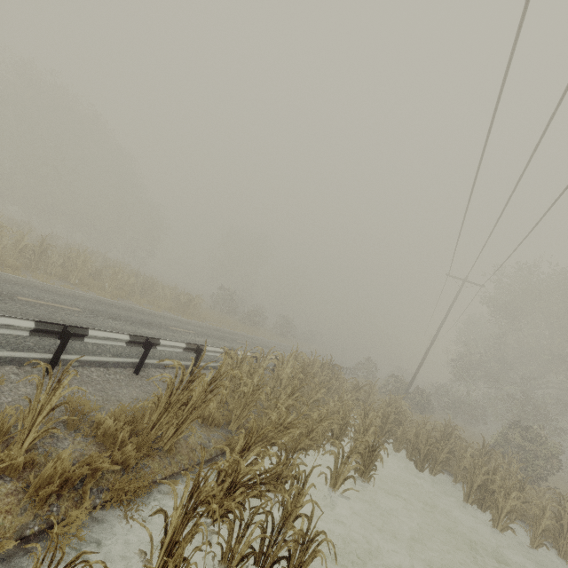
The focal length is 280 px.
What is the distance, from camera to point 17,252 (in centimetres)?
1278

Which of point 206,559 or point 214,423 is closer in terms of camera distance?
point 206,559

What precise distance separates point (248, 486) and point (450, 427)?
39.3 feet

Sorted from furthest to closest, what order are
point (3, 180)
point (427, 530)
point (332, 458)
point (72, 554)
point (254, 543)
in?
1. point (3, 180)
2. point (332, 458)
3. point (427, 530)
4. point (254, 543)
5. point (72, 554)

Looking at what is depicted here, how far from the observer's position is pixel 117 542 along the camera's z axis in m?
3.49

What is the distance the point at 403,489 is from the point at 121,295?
653 inches

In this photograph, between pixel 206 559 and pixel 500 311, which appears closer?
pixel 206 559

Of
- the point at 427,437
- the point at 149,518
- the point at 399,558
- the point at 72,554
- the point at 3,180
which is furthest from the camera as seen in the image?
the point at 3,180

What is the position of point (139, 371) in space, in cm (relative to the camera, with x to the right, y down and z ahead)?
(-366, 222, 720)

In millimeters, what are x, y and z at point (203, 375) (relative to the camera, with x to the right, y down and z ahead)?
(-1264, 1445, 4469)

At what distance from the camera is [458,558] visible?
22.5ft

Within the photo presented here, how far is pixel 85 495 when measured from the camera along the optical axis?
11.2 feet

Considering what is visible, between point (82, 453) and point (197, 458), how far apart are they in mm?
1984

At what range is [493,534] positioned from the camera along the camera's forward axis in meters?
8.30

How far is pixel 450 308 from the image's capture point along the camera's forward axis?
925 inches

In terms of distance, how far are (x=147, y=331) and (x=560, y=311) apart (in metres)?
29.8

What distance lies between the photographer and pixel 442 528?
7.84m

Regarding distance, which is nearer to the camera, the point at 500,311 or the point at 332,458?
the point at 332,458

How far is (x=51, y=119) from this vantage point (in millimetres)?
30875

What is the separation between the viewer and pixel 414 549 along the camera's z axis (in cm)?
658

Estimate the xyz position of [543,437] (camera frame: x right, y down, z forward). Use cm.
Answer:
(1306, 770, 1429)
